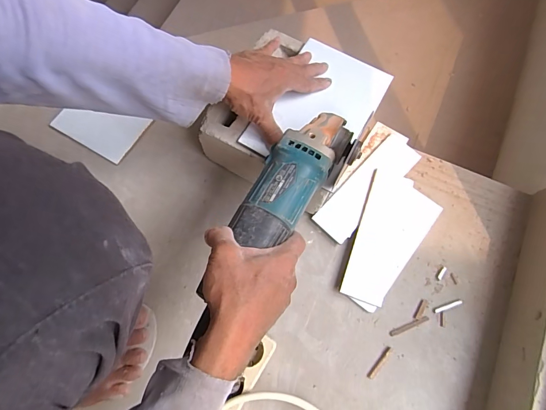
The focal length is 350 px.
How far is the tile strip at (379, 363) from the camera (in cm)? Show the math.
Edges: (390, 346), (369, 378)
Actual size ≈ 5.1 cm
Size in the image = √((390 - 369)² + (378 - 346)²) = 38 px
Depth = focal length · actual size / size in the image = 350 · 5.1 / 38 = 47.0 cm
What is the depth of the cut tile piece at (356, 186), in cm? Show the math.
Edges: (405, 140), (323, 231)
Actual size ≈ 18.9 cm
Size in the image = √((405 - 323)² + (231 - 140)²) = 122 px
Depth = focal length · actual size / size in the image = 350 · 18.9 / 122 = 54.2 cm
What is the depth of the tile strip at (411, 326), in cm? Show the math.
Edges: (389, 334), (428, 317)
Actual size ≈ 5.8 cm
Size in the image = √((428 - 389)² + (334 - 317)²) = 43 px
Depth = focal length · actual size / size in the image = 350 · 5.8 / 43 = 47.2 cm
